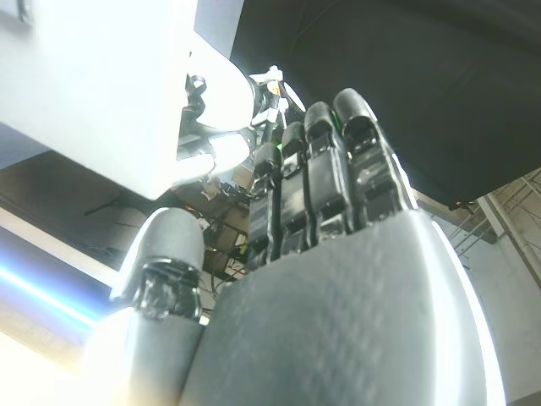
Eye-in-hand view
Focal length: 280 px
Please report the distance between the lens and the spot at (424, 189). about 94.9 cm
